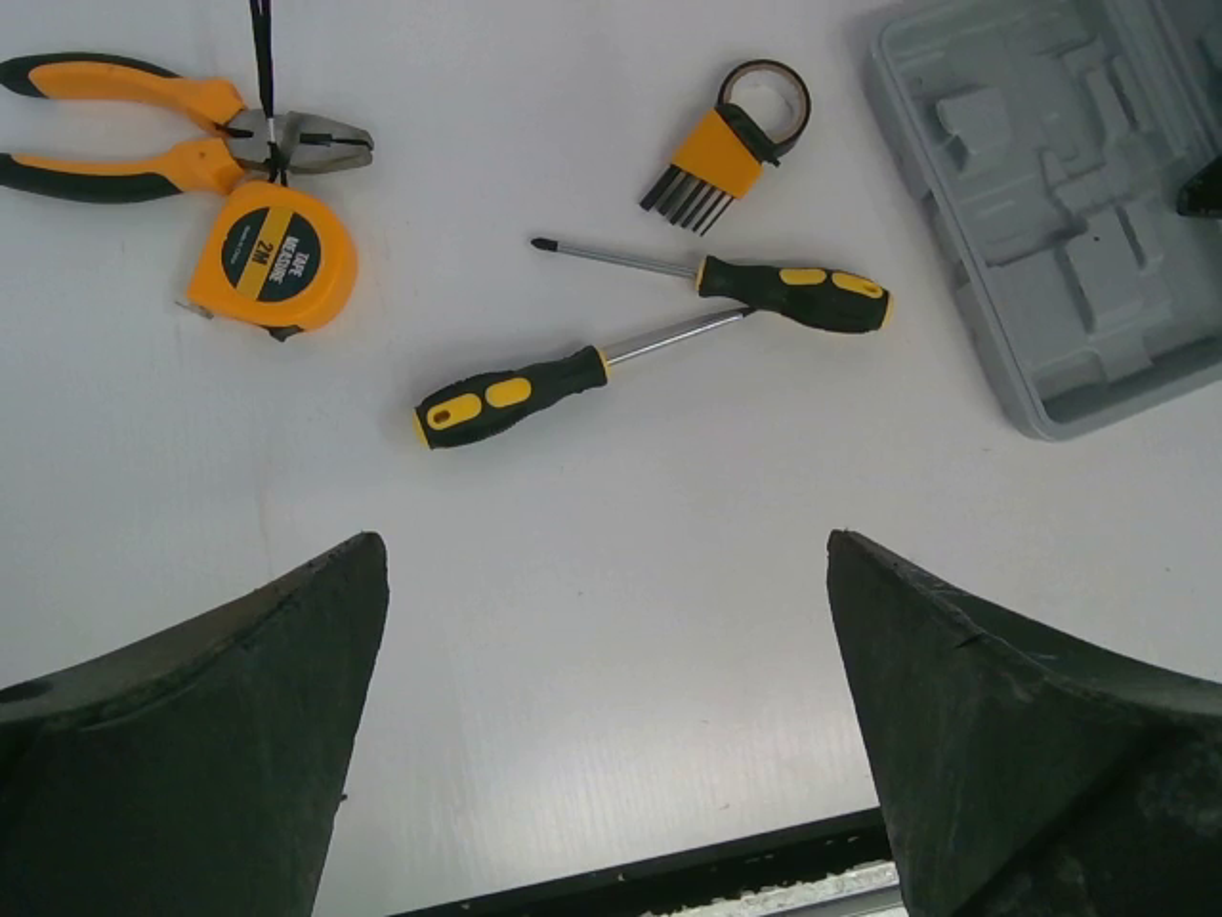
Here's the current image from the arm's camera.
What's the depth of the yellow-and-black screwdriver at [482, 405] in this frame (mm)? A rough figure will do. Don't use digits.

Two hundred ninety-nine millimetres

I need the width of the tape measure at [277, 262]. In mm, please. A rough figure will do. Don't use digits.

Fifty-nine millimetres

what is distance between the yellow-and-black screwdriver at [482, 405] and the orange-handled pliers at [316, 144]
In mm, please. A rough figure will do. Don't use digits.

One hundred thirty-six millimetres

